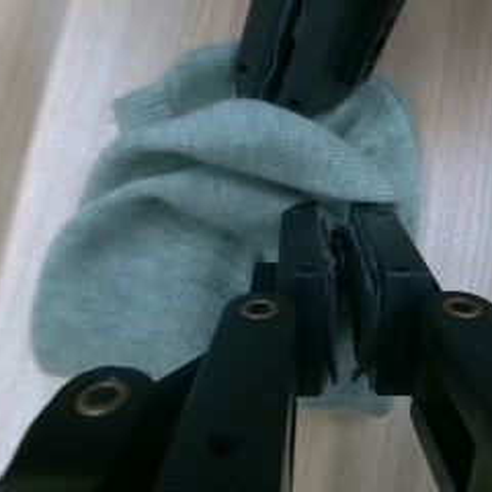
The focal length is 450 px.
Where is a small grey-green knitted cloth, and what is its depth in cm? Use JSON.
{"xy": [214, 158], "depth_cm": 9.0}
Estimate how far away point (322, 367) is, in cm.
8.0
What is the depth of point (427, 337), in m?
0.07
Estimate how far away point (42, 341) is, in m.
0.10
